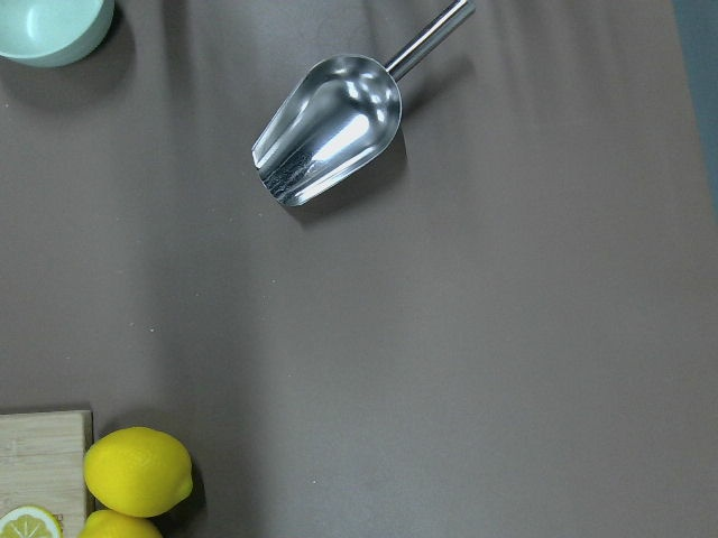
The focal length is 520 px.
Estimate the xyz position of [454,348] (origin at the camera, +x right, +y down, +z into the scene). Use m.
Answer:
(0.084, 0.072, 0.462)

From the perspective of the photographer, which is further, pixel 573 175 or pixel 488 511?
pixel 573 175

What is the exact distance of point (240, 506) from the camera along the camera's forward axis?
451 mm

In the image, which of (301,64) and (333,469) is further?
(301,64)

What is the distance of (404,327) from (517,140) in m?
0.20

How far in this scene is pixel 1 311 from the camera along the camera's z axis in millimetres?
474

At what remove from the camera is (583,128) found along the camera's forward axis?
1.579 ft

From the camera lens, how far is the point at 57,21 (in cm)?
49.5

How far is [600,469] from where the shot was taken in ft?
1.47

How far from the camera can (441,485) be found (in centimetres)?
44.9

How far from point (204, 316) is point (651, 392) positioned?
1.317 feet

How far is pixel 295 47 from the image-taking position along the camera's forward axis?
49.5cm

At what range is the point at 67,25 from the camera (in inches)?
19.45

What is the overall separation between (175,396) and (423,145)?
1.051 feet

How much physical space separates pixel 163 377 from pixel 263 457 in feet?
0.38

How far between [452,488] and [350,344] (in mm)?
152

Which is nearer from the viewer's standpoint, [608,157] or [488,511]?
[488,511]

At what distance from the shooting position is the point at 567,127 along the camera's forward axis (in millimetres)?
482

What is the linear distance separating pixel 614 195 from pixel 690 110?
111 millimetres

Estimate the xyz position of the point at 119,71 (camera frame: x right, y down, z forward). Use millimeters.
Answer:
(-231, -188, 496)

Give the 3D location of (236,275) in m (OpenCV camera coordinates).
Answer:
(-0.113, 0.007, 0.473)
